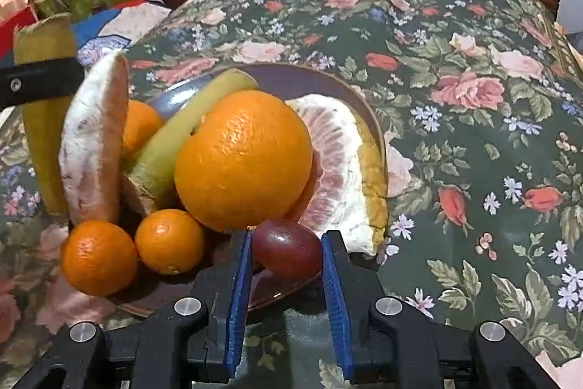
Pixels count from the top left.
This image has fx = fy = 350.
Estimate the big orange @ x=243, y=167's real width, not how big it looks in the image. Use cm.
5.1
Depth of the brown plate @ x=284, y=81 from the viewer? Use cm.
23.9
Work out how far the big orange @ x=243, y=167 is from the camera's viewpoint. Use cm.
13.1
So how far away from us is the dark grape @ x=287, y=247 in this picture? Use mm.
112
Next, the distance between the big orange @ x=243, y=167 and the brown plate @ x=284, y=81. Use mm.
123
